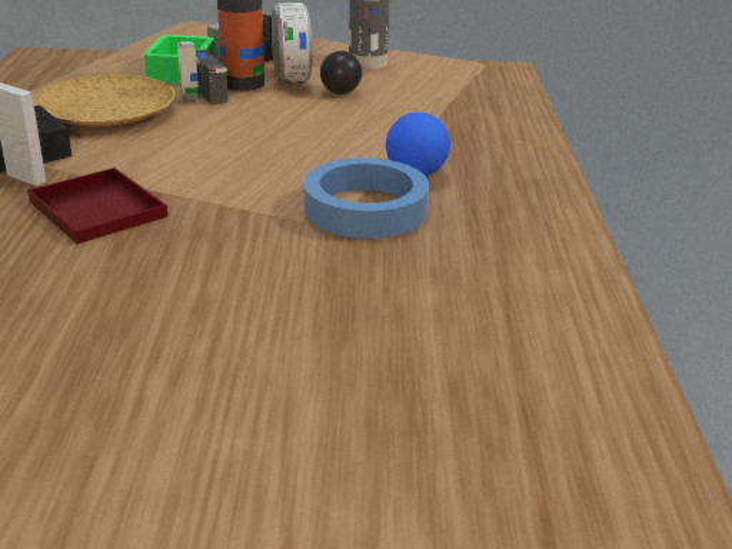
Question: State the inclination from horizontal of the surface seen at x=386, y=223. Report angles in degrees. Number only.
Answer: 90

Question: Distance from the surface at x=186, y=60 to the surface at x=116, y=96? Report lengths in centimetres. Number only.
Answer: 8.6

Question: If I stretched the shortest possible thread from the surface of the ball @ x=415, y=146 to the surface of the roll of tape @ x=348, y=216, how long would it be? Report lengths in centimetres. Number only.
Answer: 0.5

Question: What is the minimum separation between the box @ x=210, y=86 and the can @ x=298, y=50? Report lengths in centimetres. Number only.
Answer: 6.2

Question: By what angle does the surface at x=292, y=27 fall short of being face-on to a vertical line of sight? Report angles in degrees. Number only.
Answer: 51

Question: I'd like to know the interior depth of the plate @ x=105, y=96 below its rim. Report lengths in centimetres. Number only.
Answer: 1.2

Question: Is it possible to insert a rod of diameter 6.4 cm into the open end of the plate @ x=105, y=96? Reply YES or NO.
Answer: YES.

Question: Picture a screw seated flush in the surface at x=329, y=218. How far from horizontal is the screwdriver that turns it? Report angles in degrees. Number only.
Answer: 0

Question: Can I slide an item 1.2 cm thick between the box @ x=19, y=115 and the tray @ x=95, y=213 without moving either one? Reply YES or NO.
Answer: YES.

